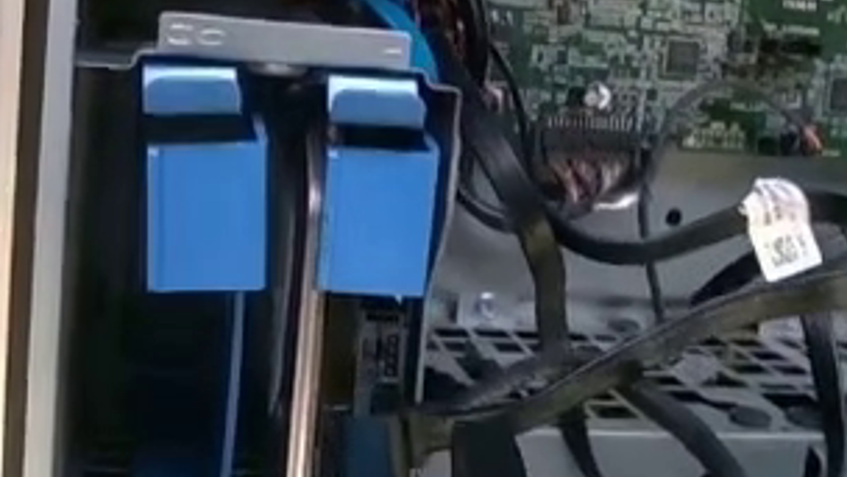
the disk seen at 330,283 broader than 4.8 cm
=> No.
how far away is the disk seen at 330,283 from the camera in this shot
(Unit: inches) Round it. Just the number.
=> 8
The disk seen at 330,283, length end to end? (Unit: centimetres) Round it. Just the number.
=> 4
